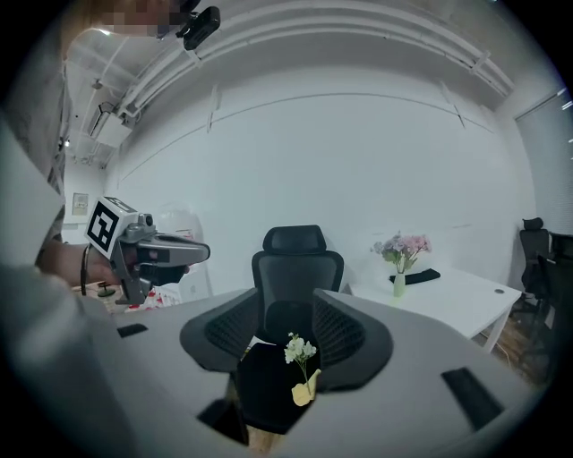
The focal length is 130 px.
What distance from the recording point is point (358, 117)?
740 mm

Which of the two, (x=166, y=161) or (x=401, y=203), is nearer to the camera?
(x=401, y=203)

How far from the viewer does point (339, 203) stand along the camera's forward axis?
31.04 inches

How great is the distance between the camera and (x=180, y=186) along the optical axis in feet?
3.463

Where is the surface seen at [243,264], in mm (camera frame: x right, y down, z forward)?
(-307, 266, 924)

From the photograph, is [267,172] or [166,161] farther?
[166,161]

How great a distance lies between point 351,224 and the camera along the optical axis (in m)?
0.777

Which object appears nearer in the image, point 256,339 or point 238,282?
point 256,339

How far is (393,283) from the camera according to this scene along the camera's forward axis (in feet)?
2.196

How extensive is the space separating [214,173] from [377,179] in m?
1.176

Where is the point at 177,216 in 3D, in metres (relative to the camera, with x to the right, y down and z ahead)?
(-0.798, -0.074, 0.833)

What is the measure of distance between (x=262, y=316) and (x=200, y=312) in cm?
79.8

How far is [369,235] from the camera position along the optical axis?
755mm

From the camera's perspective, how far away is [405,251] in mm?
498

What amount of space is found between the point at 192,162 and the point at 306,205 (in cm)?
110.6

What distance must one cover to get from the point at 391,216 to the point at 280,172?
2.512ft

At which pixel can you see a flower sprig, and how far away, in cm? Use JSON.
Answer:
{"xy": [300, 350], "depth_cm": 54.8}

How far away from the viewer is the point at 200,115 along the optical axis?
3.322 feet
